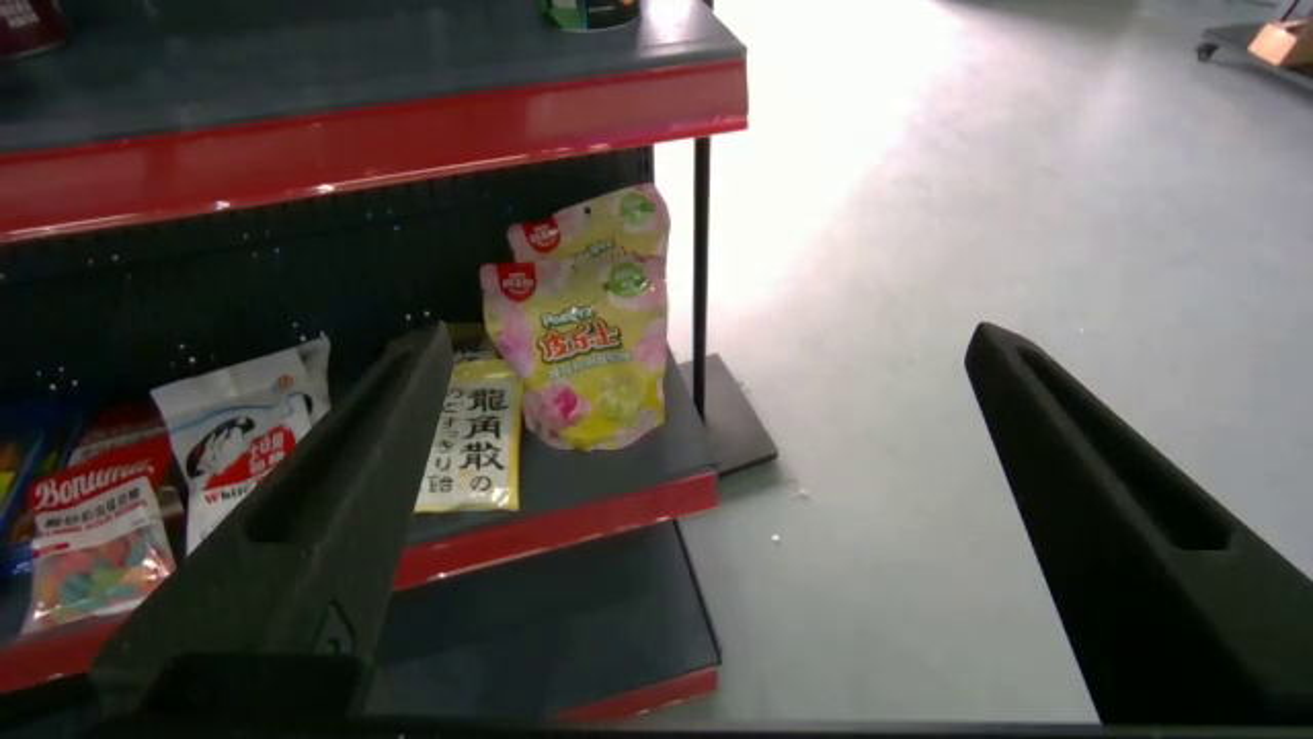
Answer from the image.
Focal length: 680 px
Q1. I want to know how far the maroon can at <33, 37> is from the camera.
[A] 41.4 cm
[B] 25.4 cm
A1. A

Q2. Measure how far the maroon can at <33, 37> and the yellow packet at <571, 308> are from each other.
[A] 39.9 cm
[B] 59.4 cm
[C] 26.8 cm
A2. A

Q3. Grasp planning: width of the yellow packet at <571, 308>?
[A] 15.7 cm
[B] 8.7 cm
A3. A

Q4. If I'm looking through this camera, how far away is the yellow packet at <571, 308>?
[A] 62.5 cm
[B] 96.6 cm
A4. A

